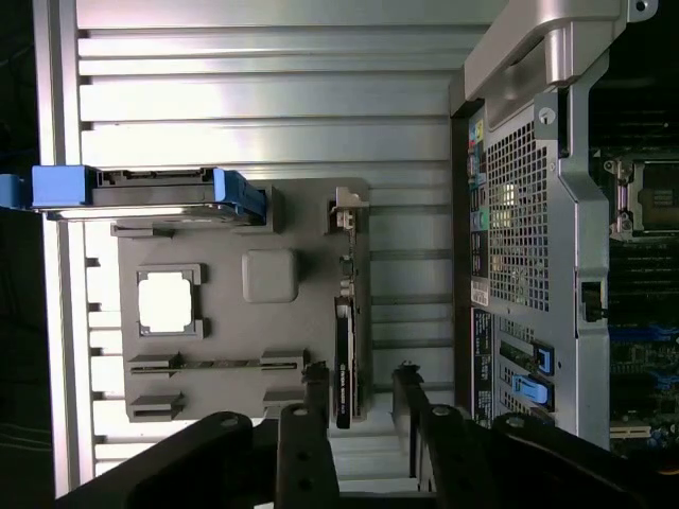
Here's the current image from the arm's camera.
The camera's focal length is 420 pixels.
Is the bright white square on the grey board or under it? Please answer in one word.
On
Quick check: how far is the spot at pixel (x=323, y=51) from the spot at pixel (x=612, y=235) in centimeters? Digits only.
29.8
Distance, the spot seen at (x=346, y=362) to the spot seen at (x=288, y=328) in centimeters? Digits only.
9.1
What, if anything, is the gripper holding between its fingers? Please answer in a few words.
Nothing is being held.
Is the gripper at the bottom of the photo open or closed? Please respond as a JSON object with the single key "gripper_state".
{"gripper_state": "open"}
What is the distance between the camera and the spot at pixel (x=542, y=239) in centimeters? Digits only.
23.7
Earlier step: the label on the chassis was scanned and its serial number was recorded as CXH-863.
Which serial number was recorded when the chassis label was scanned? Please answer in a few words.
Serial number CXH-863
